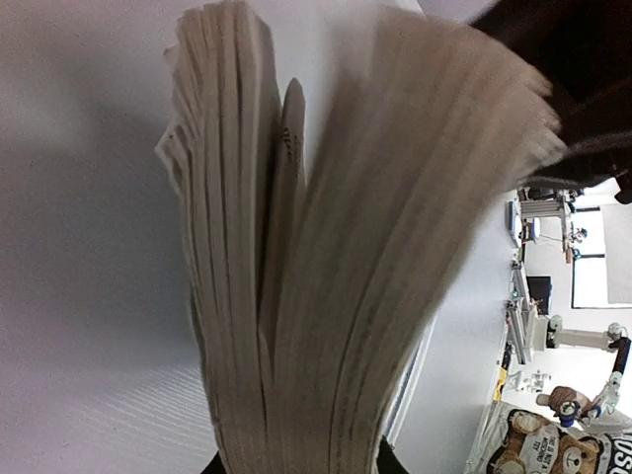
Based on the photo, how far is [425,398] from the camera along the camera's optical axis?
0.376m

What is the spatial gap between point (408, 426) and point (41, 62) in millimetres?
471

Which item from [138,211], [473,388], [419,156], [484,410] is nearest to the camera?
[419,156]

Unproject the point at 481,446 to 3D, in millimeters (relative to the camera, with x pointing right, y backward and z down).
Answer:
(472, -695, 581)

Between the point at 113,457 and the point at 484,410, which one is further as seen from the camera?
the point at 484,410

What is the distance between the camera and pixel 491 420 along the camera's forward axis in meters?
0.704

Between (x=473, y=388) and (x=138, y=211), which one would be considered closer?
(x=138, y=211)

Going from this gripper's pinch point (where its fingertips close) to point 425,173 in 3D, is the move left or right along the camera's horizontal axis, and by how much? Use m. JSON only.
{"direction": "right", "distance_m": 0.018}

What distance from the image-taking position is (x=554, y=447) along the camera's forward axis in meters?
0.633

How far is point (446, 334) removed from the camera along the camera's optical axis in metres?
0.423

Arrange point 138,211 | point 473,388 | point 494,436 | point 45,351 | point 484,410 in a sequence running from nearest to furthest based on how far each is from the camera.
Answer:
1. point 45,351
2. point 138,211
3. point 473,388
4. point 484,410
5. point 494,436

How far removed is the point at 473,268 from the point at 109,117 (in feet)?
1.776

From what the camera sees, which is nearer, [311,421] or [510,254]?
[311,421]

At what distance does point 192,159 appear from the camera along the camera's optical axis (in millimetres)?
55

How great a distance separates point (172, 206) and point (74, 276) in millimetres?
68

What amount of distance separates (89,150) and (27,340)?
10.2 centimetres

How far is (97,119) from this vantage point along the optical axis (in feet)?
0.490

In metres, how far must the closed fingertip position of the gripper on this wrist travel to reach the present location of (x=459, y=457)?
0.646

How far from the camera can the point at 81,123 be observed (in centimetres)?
14.3

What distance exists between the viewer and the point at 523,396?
10.811 ft

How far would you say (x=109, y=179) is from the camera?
0.155 meters

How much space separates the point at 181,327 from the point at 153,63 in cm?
15.8

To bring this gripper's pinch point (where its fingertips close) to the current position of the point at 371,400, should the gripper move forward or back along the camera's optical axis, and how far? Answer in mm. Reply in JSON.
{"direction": "back", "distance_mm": 38}

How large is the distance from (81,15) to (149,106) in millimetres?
74

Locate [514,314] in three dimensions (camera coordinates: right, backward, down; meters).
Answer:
(0.524, -0.718, 0.208)

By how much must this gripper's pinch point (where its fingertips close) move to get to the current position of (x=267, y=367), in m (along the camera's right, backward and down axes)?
(-0.007, 0.035, -0.028)

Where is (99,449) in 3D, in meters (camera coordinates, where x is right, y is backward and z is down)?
(-0.115, -0.134, 0.121)
